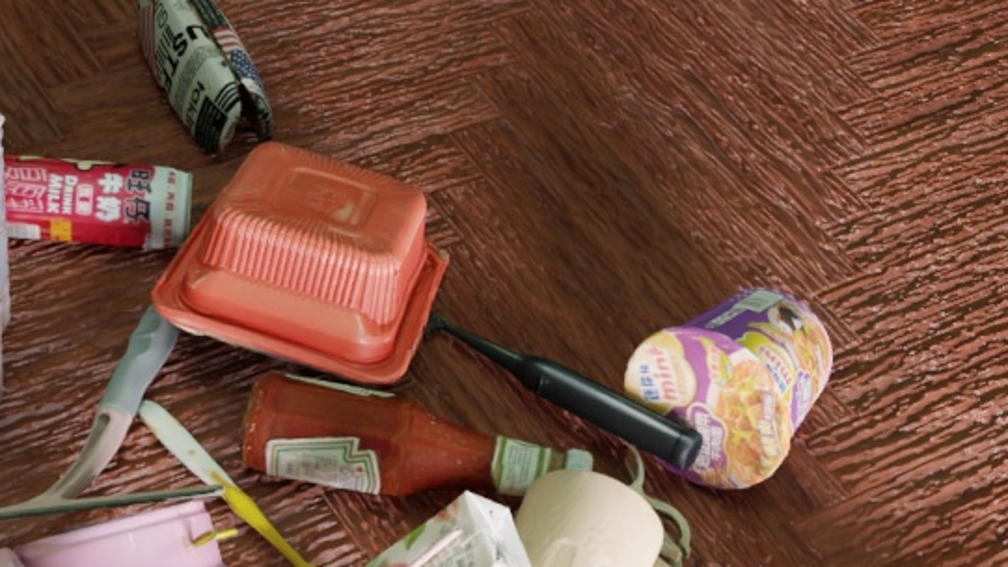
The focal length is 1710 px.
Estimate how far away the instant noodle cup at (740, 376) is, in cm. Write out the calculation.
Edges: (652, 409), (807, 305)
True size across the line of sight ≈ 11.7 cm
Size in the image = sqrt((807 - 652)^2 + (409 - 305)^2) = 187 px
Depth = focal length * true size / size in the image = 1710 * 11.7 / 187 = 107.0 cm
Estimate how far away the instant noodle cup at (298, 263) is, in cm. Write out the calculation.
Edges: (193, 227), (433, 303)
True size across the line of sight ≈ 15.9 cm
Size in the image = sqrt((433 - 193)^2 + (303 - 227)^2) = 252 px
Depth = focal length * true size / size in the image = 1710 * 15.9 / 252 = 107.9 cm
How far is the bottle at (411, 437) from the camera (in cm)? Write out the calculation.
Edges: (249, 400), (592, 469)
True size across the line of sight ≈ 20.7 cm
Size in the image = sqrt((592 - 249)^2 + (469 - 400)^2) = 350 px
Depth = focal length * true size / size in the image = 1710 * 20.7 / 350 = 101.1 cm
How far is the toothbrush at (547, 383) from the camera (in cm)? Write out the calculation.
Edges: (429, 320), (696, 455)
True size across the line of sight ≈ 18.9 cm
Size in the image = sqrt((696 - 429)^2 + (455 - 320)^2) = 299 px
Depth = focal length * true size / size in the image = 1710 * 18.9 / 299 = 108.1 cm
